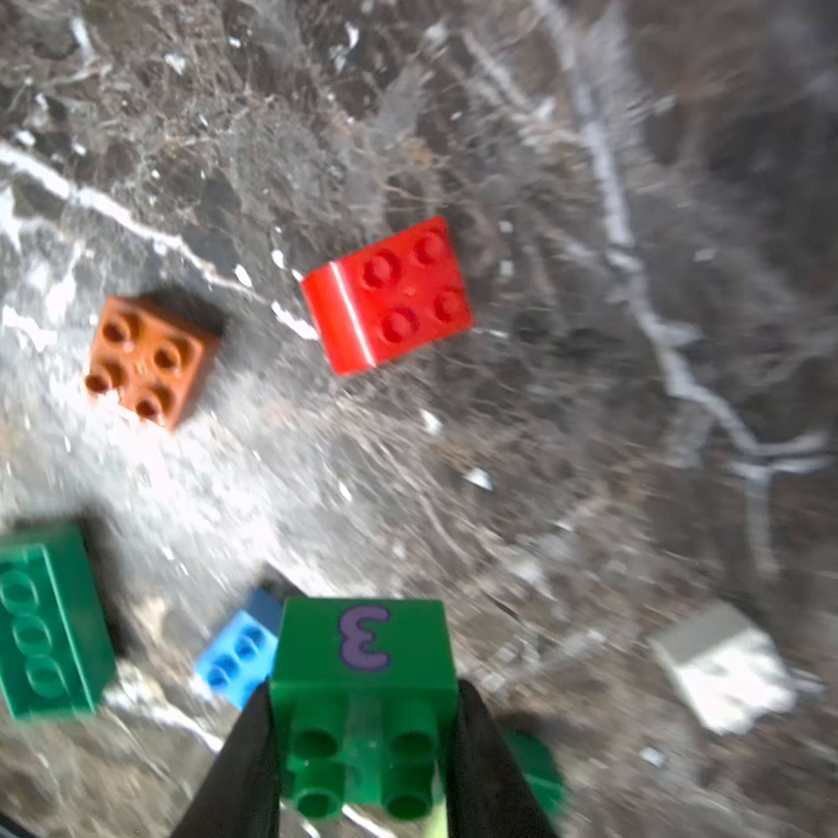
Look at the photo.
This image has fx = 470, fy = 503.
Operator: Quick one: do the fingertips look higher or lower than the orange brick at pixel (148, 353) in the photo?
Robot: Lower
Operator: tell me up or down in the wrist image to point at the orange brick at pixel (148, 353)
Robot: Up
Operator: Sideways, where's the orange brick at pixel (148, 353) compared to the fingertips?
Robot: Left 0.065 meters
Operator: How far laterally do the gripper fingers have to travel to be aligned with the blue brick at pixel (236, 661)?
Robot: Left 0.045 meters
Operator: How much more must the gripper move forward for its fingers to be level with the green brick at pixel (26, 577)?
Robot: 0.061 meters
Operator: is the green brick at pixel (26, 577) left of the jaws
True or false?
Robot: True
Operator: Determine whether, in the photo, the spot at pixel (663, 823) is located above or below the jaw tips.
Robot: Below
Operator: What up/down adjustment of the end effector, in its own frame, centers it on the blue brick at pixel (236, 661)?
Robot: Down 0.059 meters
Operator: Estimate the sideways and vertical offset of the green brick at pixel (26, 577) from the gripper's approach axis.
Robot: Left 0.116 meters and down 0.027 meters
